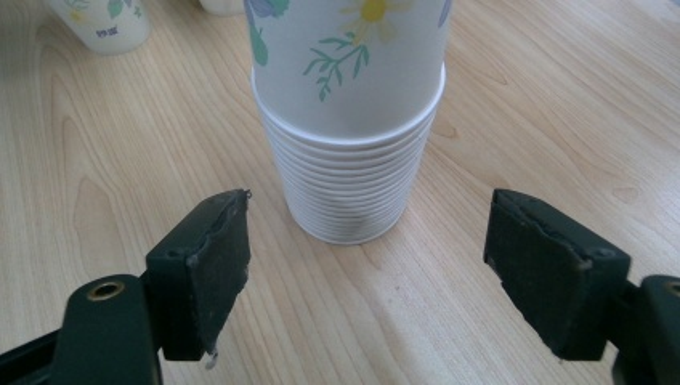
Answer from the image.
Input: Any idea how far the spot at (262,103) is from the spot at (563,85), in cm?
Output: 23.5 centimeters
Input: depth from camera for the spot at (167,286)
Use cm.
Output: 6.6 centimeters
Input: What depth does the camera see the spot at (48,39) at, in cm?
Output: 28.6 centimeters
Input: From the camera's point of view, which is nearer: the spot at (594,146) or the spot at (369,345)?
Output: the spot at (369,345)
